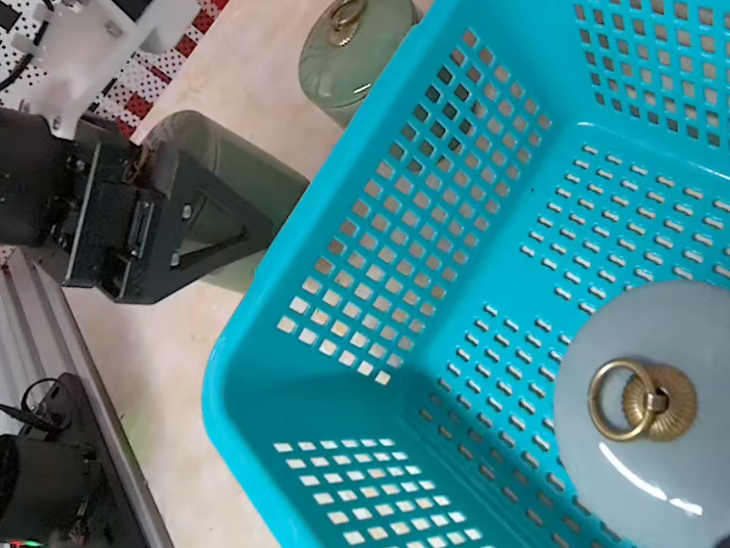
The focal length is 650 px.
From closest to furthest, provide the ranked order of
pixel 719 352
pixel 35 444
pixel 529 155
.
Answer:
pixel 719 352, pixel 529 155, pixel 35 444

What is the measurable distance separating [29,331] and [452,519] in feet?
1.592

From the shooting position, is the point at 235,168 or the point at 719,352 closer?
the point at 719,352

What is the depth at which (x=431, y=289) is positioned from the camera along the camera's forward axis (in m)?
0.348

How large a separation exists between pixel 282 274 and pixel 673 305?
16.4 centimetres

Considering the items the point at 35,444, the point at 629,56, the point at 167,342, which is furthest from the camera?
the point at 167,342

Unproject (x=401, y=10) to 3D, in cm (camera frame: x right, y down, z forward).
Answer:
(2.1, -13.8, 35.0)

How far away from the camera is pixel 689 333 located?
0.204 metres

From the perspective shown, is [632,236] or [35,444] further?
[35,444]

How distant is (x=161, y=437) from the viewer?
1.564 ft

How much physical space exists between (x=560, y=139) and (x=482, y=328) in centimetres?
11.0

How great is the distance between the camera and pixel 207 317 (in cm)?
49.3

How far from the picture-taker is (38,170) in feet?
0.924

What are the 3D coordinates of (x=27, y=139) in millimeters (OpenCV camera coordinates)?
(-143, -54, 278)

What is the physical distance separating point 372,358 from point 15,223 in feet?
0.581

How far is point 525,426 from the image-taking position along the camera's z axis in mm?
319

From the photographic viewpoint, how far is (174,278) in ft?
0.994

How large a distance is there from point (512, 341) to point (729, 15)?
0.564ft

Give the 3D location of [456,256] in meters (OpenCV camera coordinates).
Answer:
(0.051, -0.010, 0.352)

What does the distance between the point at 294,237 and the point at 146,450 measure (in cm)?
25.8

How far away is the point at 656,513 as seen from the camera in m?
0.193

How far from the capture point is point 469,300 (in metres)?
0.357

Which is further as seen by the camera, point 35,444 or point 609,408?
point 35,444
